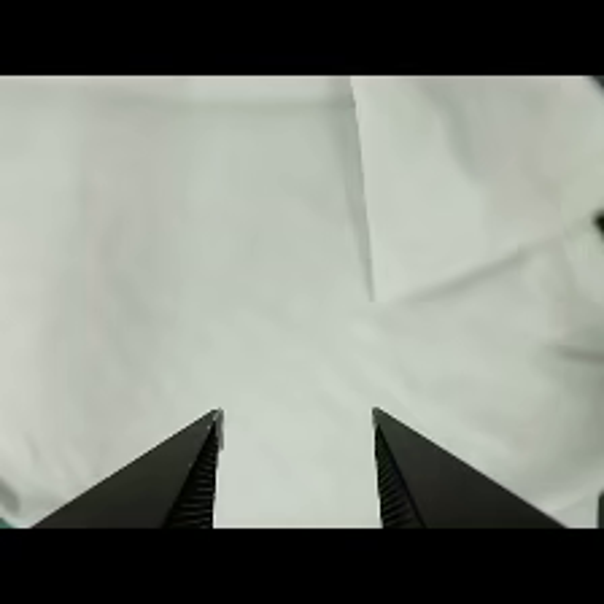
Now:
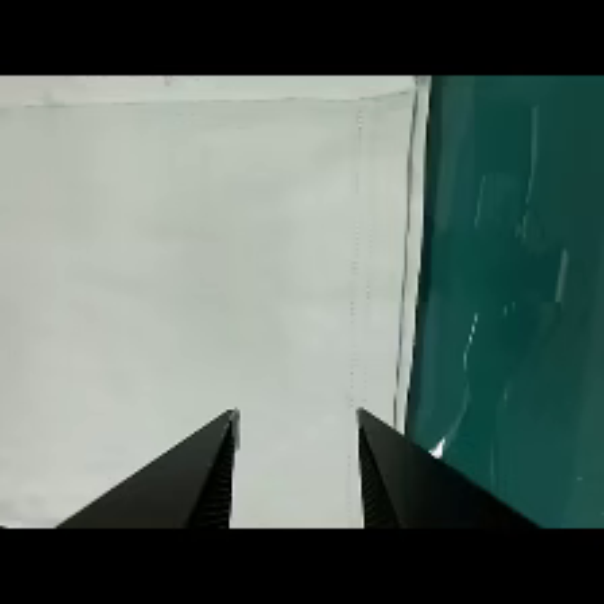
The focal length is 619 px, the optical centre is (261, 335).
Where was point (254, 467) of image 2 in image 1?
out of view
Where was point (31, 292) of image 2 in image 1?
hidden
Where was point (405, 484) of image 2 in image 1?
on the gripper
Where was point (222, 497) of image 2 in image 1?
on the gripper
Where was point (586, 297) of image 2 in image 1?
out of view
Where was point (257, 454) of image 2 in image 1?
out of view
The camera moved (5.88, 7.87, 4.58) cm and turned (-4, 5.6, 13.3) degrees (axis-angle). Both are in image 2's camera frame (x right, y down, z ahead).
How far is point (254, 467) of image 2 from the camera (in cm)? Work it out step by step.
In image 1: out of view, so can't triangulate
Depth ≈ 32.0 cm
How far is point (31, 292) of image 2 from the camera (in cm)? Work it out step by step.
In image 1: hidden, so can't triangulate
Depth ≈ 32.6 cm
